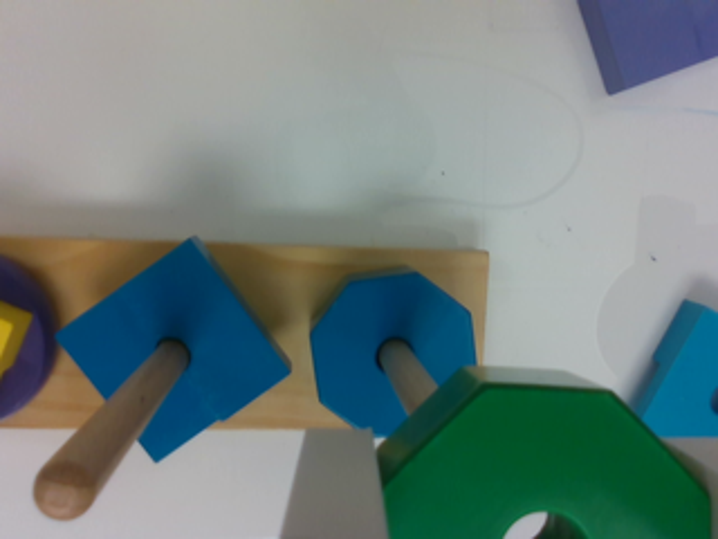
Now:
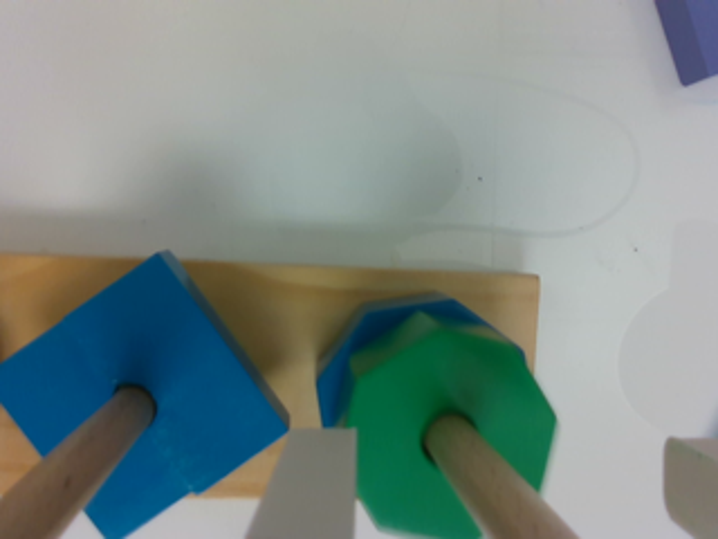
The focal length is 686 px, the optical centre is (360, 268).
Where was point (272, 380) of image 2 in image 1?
[277, 336]
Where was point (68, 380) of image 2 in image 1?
[122, 336]
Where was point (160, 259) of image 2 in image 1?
[191, 243]
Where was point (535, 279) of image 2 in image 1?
[485, 254]
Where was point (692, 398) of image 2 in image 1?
[615, 348]
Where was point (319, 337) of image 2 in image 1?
[314, 303]
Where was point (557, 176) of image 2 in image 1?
[505, 170]
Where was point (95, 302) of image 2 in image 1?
[141, 276]
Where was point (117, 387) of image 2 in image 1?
[160, 341]
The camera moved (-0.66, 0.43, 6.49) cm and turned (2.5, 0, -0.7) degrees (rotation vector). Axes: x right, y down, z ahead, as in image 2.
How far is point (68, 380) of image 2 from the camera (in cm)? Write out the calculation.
Match in image 1: (122, 336)
Lens distortion: small
Corrected for the turn = (122, 336) rotated by (-2.5, 0, 0.7) degrees = (120, 363)
Disparity in x = 120 - 68 = 52 px
Pixels from centre = 120 - 360 = -240 px
Depth = (focal length * move right - pixels from centre * move ahead) / disparity = (686 * (-0.66) - (-240) * 6.49) / 52 = (-452.76 - (-1557.6)) / 52 = 1104.84 / 52 = 21.2 cm
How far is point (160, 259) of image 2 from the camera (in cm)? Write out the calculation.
Match in image 1: (191, 243)
Lens distortion: small
Corrected for the turn = (191, 243) rotated by (-2.5, 0, 0.7) degrees = (191, 271)
Disparity in x = 191 - 160 = 31 px
Pixels from centre = 191 - 360 = -169 px
Depth = (focal length * move right - pixels from centre * move ahead) / disparity = (686 * (-0.66) - (-169) * 6.49) / 31 = (-452.76 - (-1096.81)) / 31 = 644.05 / 31 = 20.8 cm
